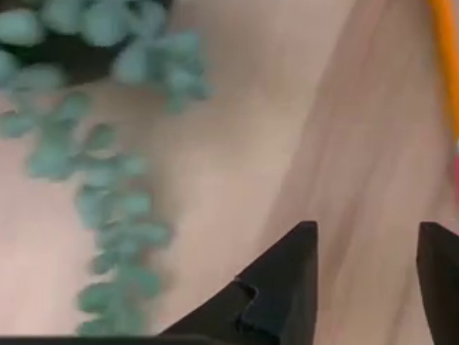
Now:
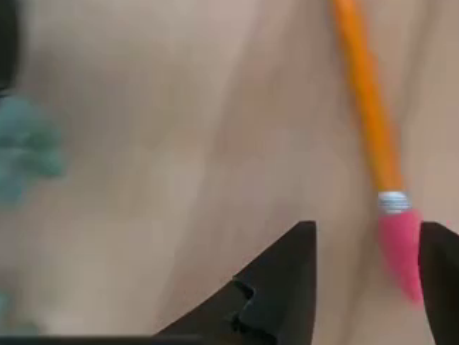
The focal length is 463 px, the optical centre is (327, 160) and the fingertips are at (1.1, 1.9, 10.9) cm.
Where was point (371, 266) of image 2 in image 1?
[446, 200]
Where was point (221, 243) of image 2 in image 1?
[320, 171]
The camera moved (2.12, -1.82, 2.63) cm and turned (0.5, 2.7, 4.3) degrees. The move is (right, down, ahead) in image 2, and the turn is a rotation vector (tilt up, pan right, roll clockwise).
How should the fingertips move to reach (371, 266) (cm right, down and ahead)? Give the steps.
Match in image 1: (446, 200)
Lens distortion: small
Without the rotation = (446, 200) rotated by (-0.5, -2.7, -4.3) degrees = (426, 195)
Parallax in y = 195 - 266 = -71 px
Pixels from centre = 195 - 160 = 35 px
Depth = (focal length × move down - pixels from centre × move ahead) / parallax = (463 × (-1.82) - 35 × 2.63) / (-71) = (-842.66 - 92.05) / (-71) = -934.71 / (-71) = 13.2 cm
Right of the camera = (x - centre x) × depth / focal length = (371 - 327) × 13.2 / 463 = 1.3 cm
Down from the camera = (y - centre y) × depth / focal length = (266 - 160) × 13.2 / 463 = 3.0 cm
From the fingertips = (right, down, depth) - fingertips = (1.3, 3.0, 13.2) - (1.1, 1.9, 10.9) = (0.2, 1.1, 2.3) cm
Between the fingers? no
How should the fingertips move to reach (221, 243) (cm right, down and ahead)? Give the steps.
Match in image 1: (320, 171)
Lens distortion: small
Without the rotation = (320, 171) rotated by (-0.5, -2.7, -4.3) degrees = (299, 176)
Parallax in x = 299 - 221 = 78 px
Pixels from centre = 299 - 327 = -28 px
Depth = (focal length × move right - pixels from centre × move ahead) / parallax = (463 × 2.12 - (-28) × 2.63) / 78 = (981.56 - (-73.64)) / 78 = 1055.2 / 78 = 13.5 cm
Right of the camera = (x - centre x) × depth / focal length = (221 - 327) × 13.5 / 463 = -3.1 cm
Down from the camera = (y - centre y) × depth / focal length = (243 - 160) × 13.5 / 463 = 2.4 cm
From the fingertips = (right, down, depth) - fingertips = (-3.1, 2.4, 13.5) - (1.1, 1.9, 10.9) = (-4.2, 0.5, 2.6) cm
Between the fingers? no
